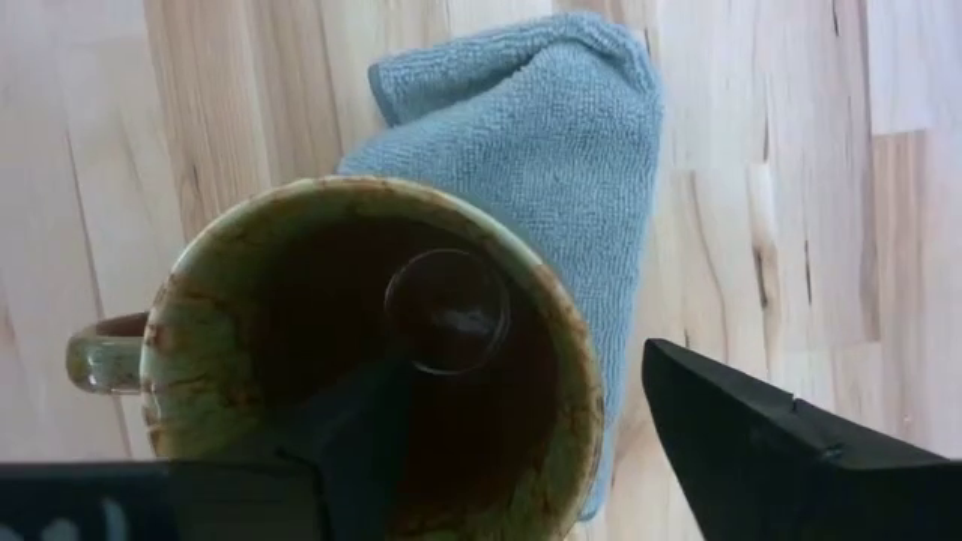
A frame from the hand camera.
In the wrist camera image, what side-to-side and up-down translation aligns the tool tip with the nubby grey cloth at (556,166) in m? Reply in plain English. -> Jog 0.019 m right and 0.028 m up.
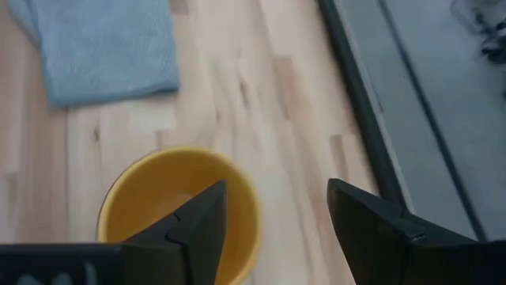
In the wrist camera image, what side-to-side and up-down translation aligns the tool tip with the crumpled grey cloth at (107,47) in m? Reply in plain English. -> Jog 0.155 m left and 0.056 m up.
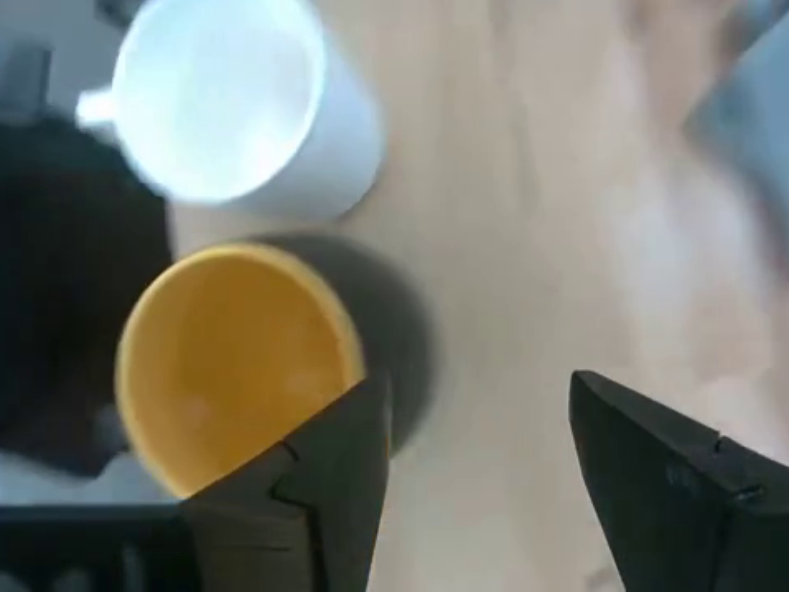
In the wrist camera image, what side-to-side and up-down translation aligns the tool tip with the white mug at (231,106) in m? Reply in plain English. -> Jog 0.085 m left and 0.053 m up.
